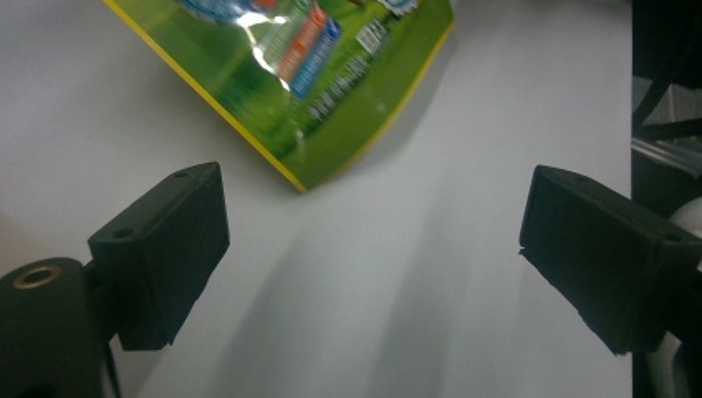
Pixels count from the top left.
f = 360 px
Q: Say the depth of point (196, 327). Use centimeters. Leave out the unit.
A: 10.9
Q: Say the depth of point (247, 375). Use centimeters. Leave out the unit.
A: 10.4
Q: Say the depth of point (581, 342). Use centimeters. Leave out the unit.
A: 12.4
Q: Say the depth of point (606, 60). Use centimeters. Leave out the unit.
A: 21.7
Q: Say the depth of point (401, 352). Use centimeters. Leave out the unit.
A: 11.4
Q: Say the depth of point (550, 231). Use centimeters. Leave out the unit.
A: 8.5
